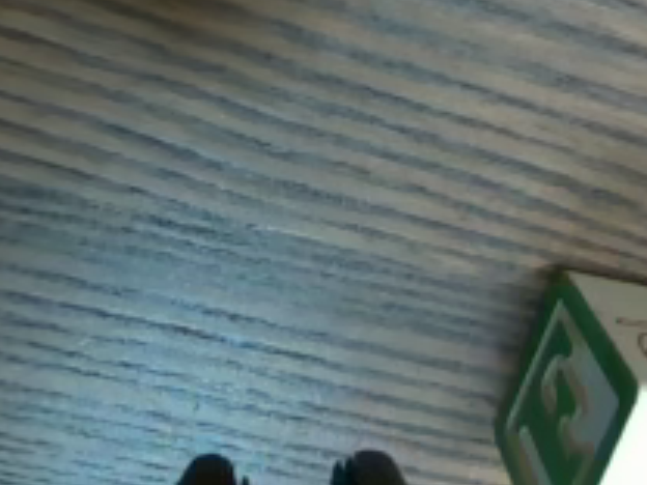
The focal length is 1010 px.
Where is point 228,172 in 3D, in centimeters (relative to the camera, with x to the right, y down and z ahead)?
(-1.2, -0.9, 13.1)

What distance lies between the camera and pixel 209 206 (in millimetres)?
133

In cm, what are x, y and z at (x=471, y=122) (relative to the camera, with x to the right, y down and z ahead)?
(1.9, -1.6, 13.2)

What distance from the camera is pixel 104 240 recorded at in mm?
134

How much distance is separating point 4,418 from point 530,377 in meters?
0.075

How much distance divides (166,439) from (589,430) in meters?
0.060

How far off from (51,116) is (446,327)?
6.2 centimetres

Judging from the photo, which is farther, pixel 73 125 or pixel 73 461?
pixel 73 461

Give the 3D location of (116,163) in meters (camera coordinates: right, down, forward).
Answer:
(-0.027, -0.010, 0.129)

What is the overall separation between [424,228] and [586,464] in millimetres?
36

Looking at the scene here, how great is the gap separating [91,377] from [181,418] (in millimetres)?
14

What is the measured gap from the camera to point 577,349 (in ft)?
0.437

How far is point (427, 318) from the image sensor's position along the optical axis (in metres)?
0.145

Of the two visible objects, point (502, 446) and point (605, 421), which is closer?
point (605, 421)

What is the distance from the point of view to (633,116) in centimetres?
13.4

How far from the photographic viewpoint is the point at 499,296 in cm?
14.4

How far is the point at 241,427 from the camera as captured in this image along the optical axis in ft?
0.490

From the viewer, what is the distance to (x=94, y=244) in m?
0.134

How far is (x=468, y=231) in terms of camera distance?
139 millimetres
